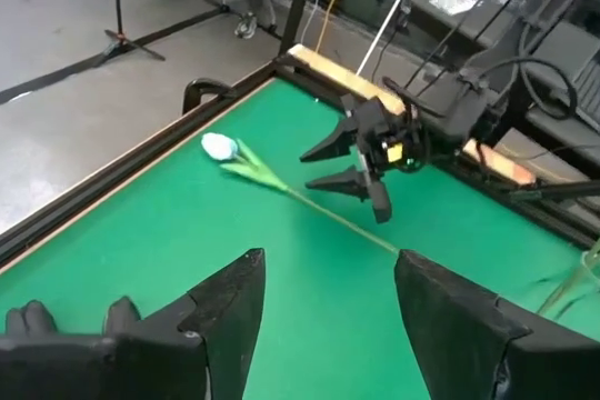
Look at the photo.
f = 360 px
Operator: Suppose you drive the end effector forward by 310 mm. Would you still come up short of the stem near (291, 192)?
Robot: Yep.
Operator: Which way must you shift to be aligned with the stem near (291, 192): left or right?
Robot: Left.
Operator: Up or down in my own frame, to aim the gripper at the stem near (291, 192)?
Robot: Down.
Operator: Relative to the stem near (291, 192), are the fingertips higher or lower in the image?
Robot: Lower.
